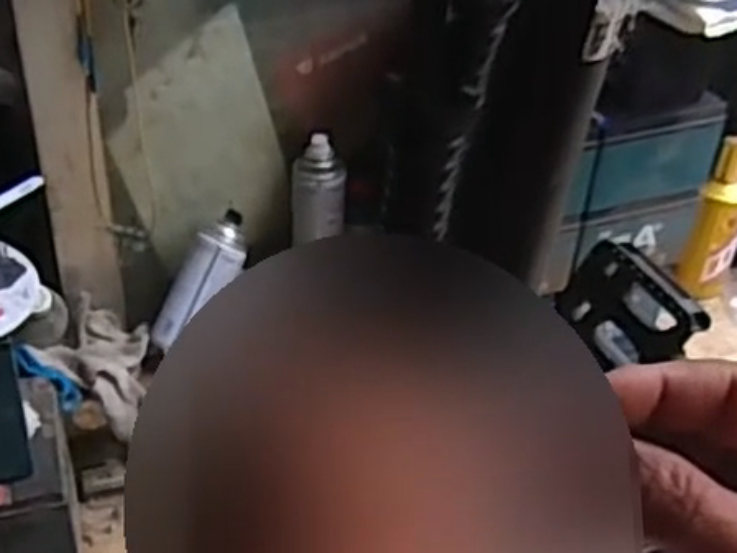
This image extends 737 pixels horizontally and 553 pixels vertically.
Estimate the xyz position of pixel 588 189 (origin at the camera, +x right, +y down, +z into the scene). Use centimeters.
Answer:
(22.1, -8.5, 112.0)

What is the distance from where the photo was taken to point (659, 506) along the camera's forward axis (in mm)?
314

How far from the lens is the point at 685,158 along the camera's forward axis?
1154 mm

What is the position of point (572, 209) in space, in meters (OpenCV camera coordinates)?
(0.207, -0.066, 1.130)

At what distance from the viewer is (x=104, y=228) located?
1115 mm

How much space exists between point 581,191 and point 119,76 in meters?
0.48

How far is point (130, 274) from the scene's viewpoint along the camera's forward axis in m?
1.18

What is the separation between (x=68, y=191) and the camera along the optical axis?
107.9 cm

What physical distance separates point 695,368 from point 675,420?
0.056 ft

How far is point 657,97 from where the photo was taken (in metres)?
1.11

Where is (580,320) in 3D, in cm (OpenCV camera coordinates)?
(14.6, 3.3, 75.4)

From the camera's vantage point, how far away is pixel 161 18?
3.387ft

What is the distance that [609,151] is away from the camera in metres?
1.11

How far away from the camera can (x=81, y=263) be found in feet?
3.73
